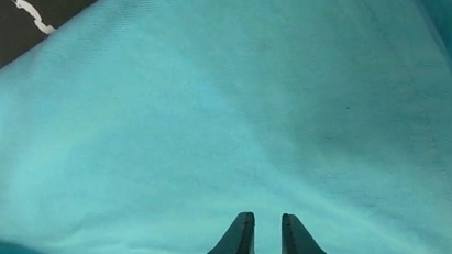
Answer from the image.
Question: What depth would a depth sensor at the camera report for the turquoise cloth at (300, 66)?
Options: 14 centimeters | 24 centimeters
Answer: 14 centimeters

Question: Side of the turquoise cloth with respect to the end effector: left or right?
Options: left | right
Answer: right

